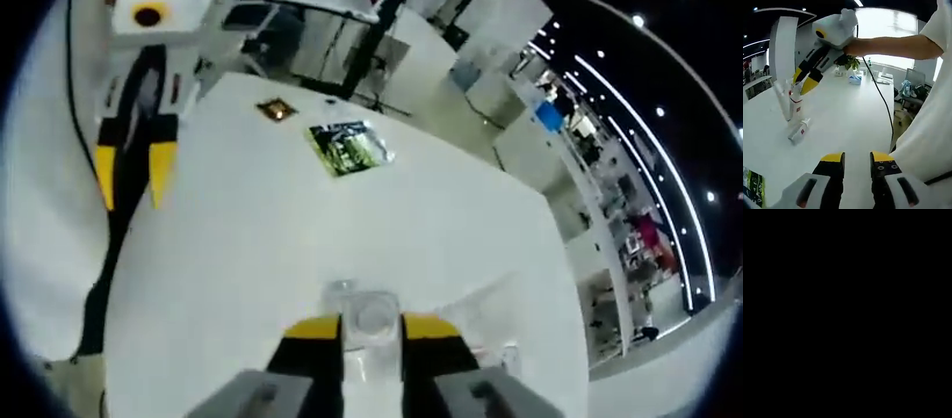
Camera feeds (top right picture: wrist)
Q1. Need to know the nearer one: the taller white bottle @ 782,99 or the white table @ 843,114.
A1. In the depth comparison of the taller white bottle @ 782,99 and the white table @ 843,114, the closer one is the taller white bottle.

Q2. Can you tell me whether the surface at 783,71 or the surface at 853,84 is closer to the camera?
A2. In the depth comparison of the surface at 783,71 and the surface at 853,84, the closer one is the surface at 853,84.

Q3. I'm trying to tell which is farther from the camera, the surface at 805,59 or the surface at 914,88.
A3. Seen from the camera, of the surface at 805,59 and the surface at 914,88 the further one is the surface at 914,88.

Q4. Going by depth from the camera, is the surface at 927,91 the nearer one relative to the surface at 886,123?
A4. no

